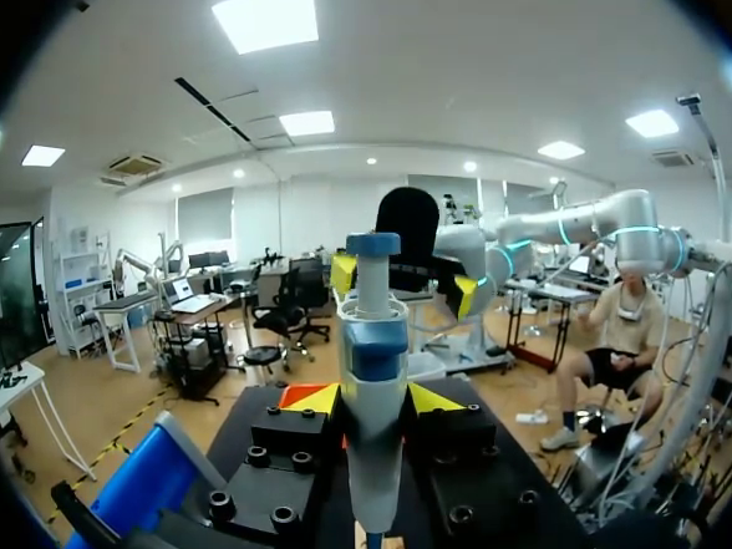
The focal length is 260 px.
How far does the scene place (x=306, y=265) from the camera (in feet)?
10.874

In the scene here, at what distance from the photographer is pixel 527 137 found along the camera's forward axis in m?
2.814

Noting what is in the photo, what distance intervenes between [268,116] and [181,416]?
300.3 cm

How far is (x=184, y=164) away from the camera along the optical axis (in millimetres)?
3260

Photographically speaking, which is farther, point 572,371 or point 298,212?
point 298,212

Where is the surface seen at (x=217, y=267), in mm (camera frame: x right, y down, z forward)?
(-3175, -189, 5019)

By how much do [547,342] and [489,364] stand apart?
112.8cm

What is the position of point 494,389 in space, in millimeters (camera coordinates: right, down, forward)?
(1036, 914, 1803)

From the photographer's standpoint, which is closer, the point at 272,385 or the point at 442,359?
the point at 272,385

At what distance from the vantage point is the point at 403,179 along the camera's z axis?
522.3 cm

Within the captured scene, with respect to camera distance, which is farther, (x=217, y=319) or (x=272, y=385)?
(x=217, y=319)

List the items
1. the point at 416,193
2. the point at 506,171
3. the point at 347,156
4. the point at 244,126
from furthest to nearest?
the point at 506,171 > the point at 347,156 > the point at 244,126 > the point at 416,193

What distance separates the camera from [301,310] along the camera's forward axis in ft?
8.688

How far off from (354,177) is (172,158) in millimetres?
3465

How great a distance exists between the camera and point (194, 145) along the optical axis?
2641 mm

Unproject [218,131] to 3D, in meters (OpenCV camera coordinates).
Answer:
(-1.767, -1.735, 2.470)

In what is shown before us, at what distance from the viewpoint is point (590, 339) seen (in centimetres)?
234.4

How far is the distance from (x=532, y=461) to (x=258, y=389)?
76.1 centimetres

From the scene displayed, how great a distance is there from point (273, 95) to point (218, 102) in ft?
1.804

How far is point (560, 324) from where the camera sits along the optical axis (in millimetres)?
1837

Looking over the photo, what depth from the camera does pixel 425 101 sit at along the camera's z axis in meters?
2.292

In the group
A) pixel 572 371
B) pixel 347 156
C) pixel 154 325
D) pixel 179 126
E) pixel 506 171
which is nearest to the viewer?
pixel 572 371

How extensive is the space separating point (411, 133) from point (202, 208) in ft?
15.017
